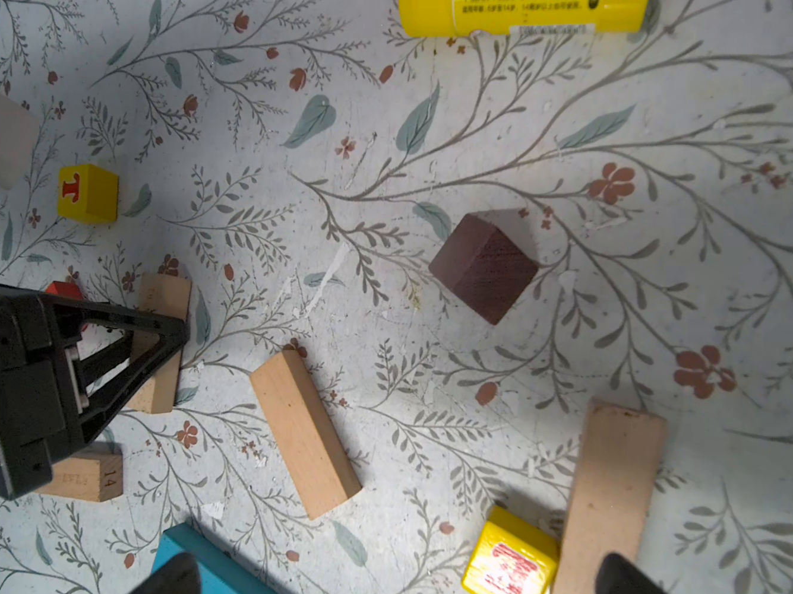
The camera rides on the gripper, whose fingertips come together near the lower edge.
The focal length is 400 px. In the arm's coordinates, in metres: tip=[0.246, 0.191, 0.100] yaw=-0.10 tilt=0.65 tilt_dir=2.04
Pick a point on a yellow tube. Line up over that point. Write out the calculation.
Yellow tube: at (500, 23)
Spot straight below the gripper: (470, 481)
Error right in the picture ~ 0.019 m
Error up in the picture ~ 0.178 m
Picture right, in the arm's axes = (cos(yaw), sin(yaw)) = (cos(-0.10), sin(-0.10)) = (0.995, -0.100)
Picture up, in the arm's axes = (-sin(yaw), cos(yaw)) = (0.100, 0.995)
Move = error right * picture right + error up * picture up = 0.019 * (0.995, -0.100) + 0.178 * (0.100, 0.995) = (0.037, 0.175) m
Goal = tip + move = (0.246, 0.191) + (0.037, 0.175) = (0.283, 0.366) m
Distance to move = sqrt(0.037**2 + 0.175**2) = 0.179 m
Lined up before moving (within 0.02 m)? 0.179 >= 0.02, so no
